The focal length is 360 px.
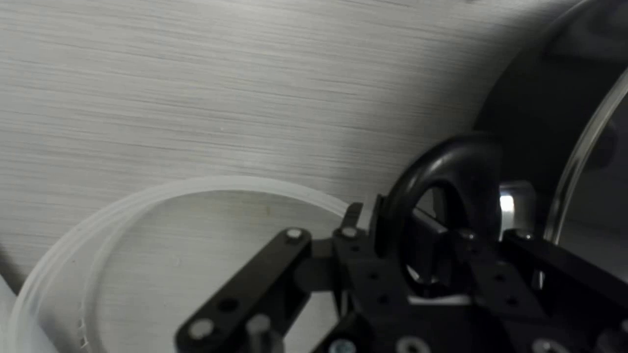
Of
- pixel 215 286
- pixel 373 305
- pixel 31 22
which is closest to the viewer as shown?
pixel 373 305

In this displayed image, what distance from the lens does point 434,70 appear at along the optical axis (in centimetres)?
23.3

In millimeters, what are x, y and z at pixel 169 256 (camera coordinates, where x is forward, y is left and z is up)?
(260, 105, -57)

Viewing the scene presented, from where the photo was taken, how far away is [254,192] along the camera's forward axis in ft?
0.819

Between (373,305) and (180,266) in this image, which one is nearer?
(373,305)

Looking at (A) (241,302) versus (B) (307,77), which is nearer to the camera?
(A) (241,302)

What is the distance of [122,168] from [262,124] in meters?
0.098

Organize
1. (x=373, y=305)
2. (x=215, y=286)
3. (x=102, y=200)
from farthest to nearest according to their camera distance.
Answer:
(x=215, y=286) → (x=102, y=200) → (x=373, y=305)

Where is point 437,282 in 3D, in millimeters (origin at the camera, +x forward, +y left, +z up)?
(140, -48, -41)

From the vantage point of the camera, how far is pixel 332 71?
0.753ft

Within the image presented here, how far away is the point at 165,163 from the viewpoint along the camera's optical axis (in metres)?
0.240

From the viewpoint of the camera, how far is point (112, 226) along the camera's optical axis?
250 millimetres

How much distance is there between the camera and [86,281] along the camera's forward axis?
26.1cm

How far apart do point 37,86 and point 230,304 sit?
0.215m

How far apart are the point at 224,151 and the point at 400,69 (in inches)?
4.99

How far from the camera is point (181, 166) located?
24.2 centimetres

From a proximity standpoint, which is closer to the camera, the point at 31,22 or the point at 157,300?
the point at 31,22

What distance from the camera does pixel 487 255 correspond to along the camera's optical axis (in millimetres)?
112

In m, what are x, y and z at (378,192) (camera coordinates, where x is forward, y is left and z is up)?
(0.256, -0.045, -0.010)

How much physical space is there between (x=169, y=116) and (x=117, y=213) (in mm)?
78

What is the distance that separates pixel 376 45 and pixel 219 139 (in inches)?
4.63

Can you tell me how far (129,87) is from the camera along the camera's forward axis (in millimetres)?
225

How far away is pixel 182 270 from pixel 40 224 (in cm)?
9.9
